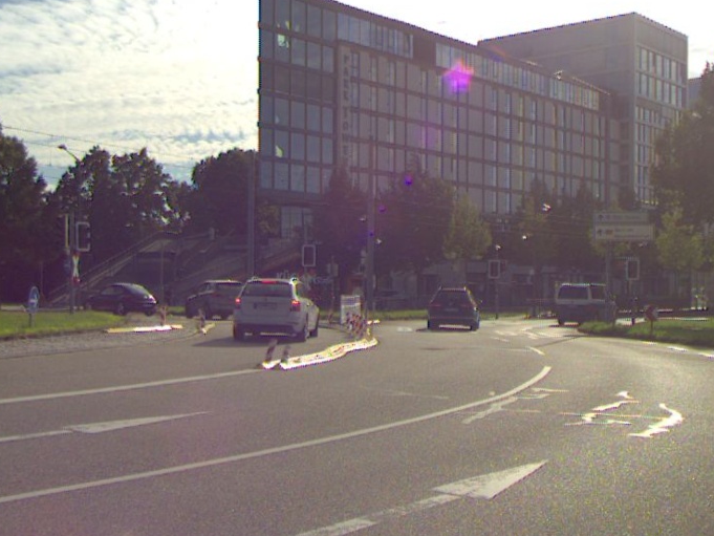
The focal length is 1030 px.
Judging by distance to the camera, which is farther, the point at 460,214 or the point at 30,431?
the point at 460,214

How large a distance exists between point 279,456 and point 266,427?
1.53 m

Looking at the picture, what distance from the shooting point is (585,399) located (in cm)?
1280

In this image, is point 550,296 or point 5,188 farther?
point 5,188

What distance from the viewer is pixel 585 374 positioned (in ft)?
51.6

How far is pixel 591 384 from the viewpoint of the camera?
14550 mm

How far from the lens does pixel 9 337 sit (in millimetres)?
18832

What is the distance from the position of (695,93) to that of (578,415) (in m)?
44.8

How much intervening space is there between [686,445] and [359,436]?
2967 millimetres

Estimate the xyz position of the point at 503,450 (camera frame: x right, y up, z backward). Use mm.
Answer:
(1237, -1484, -8772)

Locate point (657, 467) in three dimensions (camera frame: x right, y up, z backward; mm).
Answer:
(2365, -1509, -8188)

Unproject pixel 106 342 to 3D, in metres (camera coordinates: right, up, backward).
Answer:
(-4.76, -1.37, -19.45)

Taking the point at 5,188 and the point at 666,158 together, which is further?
the point at 5,188

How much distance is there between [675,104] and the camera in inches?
2021

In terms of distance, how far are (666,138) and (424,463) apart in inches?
1958

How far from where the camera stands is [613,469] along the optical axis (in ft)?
26.8

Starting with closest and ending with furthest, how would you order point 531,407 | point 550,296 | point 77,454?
1. point 77,454
2. point 531,407
3. point 550,296

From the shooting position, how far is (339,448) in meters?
8.80

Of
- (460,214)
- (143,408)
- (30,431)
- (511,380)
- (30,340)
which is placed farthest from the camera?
(460,214)

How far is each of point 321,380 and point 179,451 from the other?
5750mm

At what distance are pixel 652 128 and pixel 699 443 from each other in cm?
4767

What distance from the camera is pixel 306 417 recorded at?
10419 millimetres

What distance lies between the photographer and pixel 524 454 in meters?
8.66
